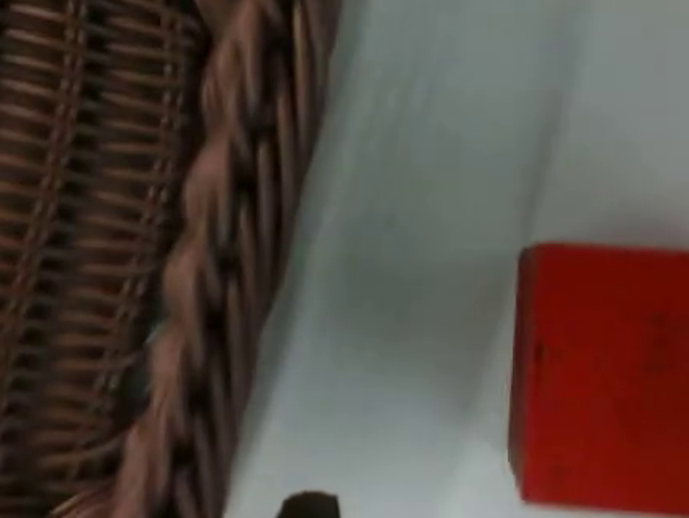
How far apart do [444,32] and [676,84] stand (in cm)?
5.5

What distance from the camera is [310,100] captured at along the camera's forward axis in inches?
6.70

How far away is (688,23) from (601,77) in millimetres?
23

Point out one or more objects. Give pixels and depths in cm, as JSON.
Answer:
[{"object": "red cube", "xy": [656, 384], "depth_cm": 17.6}]

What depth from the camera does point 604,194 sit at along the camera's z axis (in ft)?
0.742

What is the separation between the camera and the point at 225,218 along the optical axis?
16.9 centimetres

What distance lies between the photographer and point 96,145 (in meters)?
0.223

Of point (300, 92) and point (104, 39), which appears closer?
point (300, 92)

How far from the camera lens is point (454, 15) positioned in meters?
0.232

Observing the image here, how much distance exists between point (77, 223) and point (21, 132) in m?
0.024

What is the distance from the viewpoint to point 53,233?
22.3 cm

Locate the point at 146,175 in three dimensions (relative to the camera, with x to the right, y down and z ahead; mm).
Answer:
(-44, -19, 221)

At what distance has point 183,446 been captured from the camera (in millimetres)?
169

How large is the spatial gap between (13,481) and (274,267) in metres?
0.092

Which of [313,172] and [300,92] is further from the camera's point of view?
[313,172]

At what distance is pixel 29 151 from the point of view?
225 mm

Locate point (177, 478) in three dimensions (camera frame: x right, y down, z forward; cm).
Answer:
(-2.9, 3.8, 16.9)
